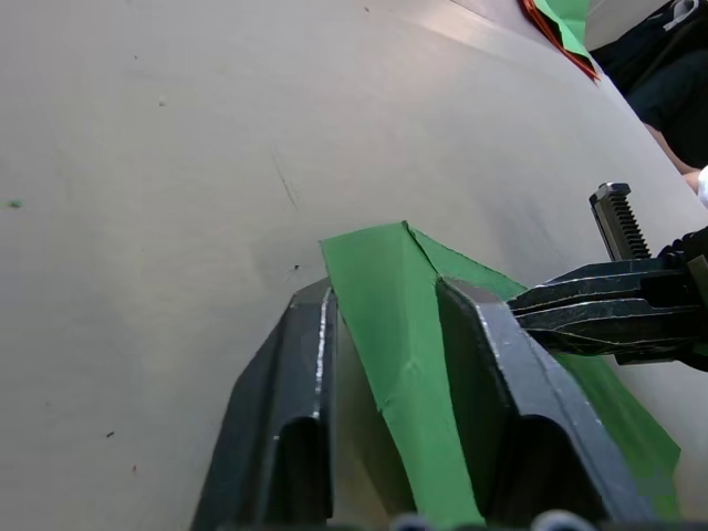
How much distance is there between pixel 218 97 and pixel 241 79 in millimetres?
17

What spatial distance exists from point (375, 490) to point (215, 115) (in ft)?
0.404

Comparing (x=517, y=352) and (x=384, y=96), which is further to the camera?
(x=384, y=96)

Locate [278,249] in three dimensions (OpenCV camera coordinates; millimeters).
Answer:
(-23, -4, 131)

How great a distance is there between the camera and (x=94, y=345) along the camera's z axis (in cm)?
9.2

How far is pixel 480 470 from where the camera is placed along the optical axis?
0.234 ft

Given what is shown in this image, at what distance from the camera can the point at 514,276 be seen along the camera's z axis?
0.195 m

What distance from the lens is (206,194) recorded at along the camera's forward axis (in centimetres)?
12.7

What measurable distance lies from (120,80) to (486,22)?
353mm

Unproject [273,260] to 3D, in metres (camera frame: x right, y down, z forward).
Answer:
(-0.023, -0.001, 0.128)

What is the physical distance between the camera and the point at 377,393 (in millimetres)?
110

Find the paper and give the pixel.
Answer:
[385,285]

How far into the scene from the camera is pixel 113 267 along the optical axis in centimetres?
10.3

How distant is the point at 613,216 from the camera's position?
20.4cm

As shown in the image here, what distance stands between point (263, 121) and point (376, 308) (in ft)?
0.263

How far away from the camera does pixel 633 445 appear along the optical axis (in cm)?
18.1

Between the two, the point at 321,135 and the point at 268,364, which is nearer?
the point at 268,364

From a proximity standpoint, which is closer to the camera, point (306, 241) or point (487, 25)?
point (306, 241)
